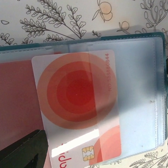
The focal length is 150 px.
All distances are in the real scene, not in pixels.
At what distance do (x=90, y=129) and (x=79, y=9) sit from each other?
0.087m

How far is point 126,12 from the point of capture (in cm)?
11.6

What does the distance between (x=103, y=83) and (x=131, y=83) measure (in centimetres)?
2.2

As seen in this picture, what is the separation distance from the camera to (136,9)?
0.383 feet

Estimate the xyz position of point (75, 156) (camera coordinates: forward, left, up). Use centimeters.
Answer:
(11.3, 0.6, -5.3)

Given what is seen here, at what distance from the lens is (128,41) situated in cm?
10.7

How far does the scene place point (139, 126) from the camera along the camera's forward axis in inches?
4.78

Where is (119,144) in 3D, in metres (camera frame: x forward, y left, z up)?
(0.120, -0.029, -0.049)

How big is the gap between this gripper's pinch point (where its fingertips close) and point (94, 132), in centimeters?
2.0

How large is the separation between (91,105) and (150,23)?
0.085 m

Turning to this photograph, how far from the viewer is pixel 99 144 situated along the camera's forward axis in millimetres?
115

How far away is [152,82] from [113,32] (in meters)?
0.051

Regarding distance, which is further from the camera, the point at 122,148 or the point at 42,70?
the point at 122,148

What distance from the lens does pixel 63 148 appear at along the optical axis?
11.0 cm

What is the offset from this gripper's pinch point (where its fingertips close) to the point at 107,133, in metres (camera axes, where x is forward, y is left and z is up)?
(0.021, -0.002, -0.004)

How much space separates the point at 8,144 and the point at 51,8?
3.67 inches

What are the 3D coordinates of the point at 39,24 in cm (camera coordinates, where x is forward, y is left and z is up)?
(10.6, 2.9, 4.0)

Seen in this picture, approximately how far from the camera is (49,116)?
10.5 centimetres

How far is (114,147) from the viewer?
119 mm

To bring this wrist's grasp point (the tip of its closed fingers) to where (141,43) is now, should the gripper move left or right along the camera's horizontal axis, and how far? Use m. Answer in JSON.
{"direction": "right", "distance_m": 0.028}

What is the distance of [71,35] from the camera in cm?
11.1

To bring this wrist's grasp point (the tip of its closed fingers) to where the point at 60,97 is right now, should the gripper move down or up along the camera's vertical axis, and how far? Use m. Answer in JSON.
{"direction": "up", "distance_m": 0.025}

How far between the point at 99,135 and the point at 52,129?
0.035m

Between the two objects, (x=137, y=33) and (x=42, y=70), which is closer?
(x=42, y=70)
